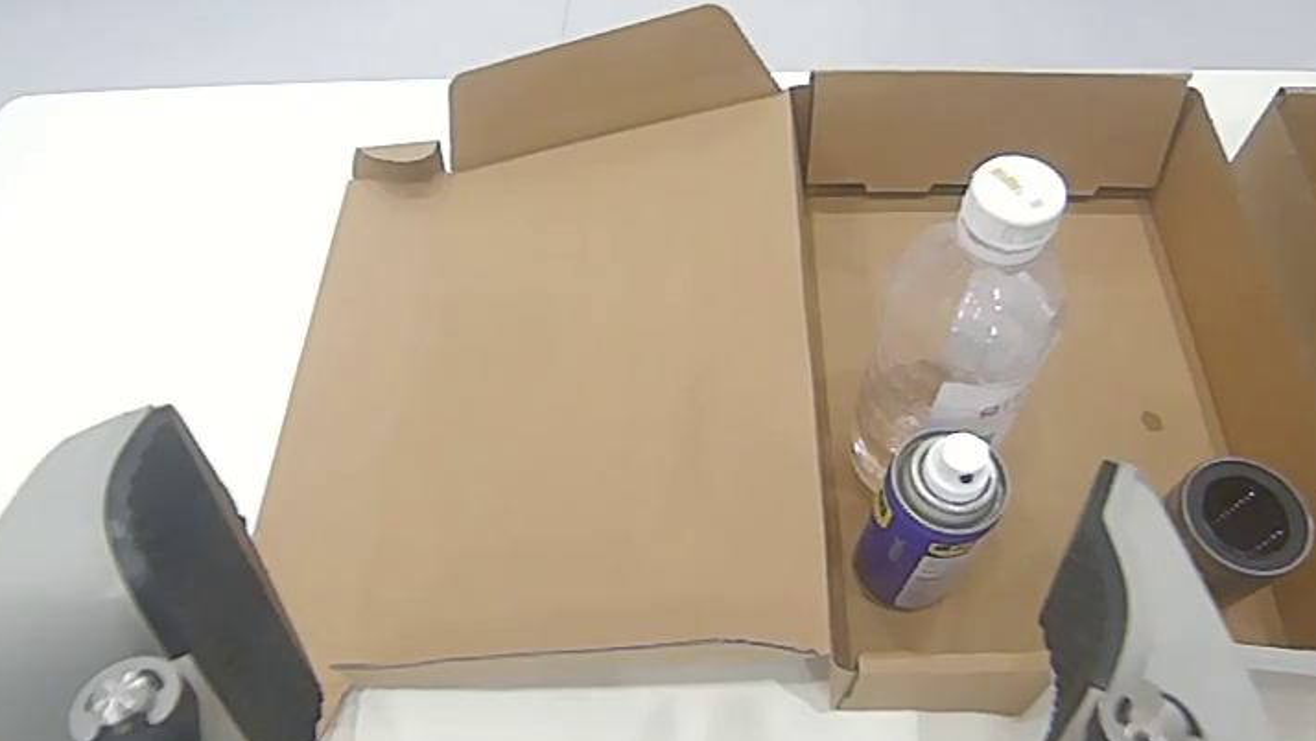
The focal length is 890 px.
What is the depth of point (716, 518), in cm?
36.4
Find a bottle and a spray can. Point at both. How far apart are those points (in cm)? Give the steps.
Bottle: pixel (972, 297), depth ≈ 29.9 cm
Spray can: pixel (939, 500), depth ≈ 31.3 cm
Gap across the image ≈ 7.0 cm
Depth gap = 31.3 − 29.9 = 1.4 cm
Straight-line distance = √(gap across the image² + depth gap²) = √(7.0² + 1.4²) = 7.1 cm
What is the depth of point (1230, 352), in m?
0.43
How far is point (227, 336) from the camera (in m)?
0.49
